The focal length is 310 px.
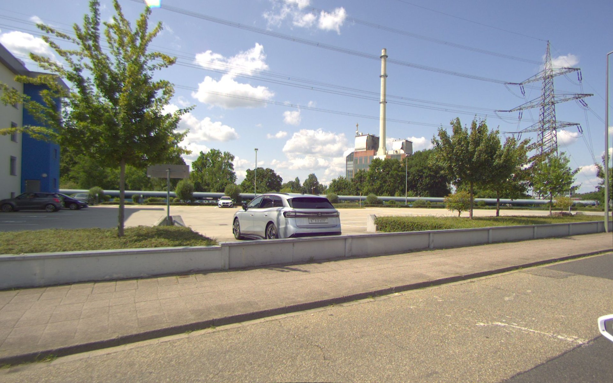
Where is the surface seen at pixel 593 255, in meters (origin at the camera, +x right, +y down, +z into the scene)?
(8.03, 1.68, 8.87)

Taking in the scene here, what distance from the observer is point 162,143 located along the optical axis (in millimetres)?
7292

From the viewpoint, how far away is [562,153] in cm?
1997

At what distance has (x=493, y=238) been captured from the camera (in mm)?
10841

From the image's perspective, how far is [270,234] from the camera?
813 centimetres

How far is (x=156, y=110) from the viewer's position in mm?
7266

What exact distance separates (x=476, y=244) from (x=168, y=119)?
9.30 m

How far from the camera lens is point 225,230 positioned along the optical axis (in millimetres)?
13037

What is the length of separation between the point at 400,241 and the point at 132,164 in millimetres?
7239

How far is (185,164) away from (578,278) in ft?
33.5

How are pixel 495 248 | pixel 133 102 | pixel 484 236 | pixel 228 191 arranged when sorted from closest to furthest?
1. pixel 133 102
2. pixel 495 248
3. pixel 484 236
4. pixel 228 191

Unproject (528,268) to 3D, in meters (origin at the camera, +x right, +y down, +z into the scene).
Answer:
(4.96, 1.62, 7.09)

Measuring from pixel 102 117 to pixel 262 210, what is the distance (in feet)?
14.3

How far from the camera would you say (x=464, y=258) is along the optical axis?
773 centimetres

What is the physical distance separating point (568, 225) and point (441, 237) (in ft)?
28.9

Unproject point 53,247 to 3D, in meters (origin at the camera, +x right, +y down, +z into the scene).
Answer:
(-4.18, 0.84, 5.16)

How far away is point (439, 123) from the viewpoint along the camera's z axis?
12.4 m

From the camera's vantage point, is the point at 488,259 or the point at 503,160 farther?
the point at 503,160

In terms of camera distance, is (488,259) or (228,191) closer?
(488,259)

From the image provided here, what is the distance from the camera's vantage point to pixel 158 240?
5981 mm

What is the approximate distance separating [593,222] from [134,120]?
19638 millimetres

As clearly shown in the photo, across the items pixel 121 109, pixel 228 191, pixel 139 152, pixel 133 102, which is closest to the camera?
pixel 121 109

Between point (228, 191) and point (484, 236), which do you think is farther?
point (228, 191)
